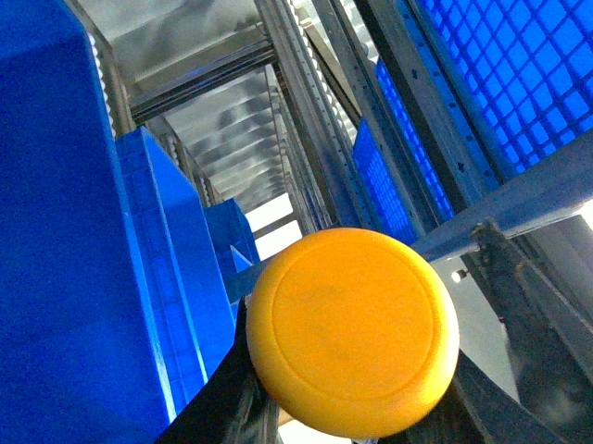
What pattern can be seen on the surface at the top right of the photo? It has a repeating grid or mesh pattern.
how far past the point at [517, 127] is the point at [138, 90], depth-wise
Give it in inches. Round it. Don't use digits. Thirty-four inches
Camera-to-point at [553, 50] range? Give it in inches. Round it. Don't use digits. Ten inches
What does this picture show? A tilted view past a rounded yellow-orange object on a dark mount, with blue containers on the left, a grey metal frame and a blue mesh-like surface at the upper right.
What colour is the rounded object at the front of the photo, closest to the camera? Yellow-orange
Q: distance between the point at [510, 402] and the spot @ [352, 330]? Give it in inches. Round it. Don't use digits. One inch
